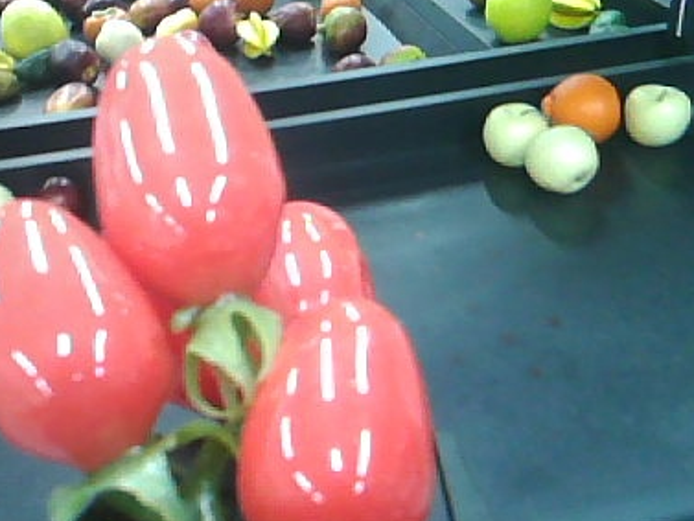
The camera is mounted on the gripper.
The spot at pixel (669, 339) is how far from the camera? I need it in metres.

roughly 0.891 m

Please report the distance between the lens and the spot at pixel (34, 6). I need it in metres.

roughly 1.490 m

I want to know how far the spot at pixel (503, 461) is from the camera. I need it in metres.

roughly 0.765 m

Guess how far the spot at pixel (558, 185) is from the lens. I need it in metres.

roughly 1.112 m

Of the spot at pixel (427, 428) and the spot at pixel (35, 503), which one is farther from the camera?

the spot at pixel (35, 503)

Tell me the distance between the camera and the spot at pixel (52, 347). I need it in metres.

roughly 0.102 m

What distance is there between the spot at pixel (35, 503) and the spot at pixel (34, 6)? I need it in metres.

roughly 1.010 m

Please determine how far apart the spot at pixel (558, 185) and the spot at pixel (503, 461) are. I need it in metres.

roughly 0.449 m

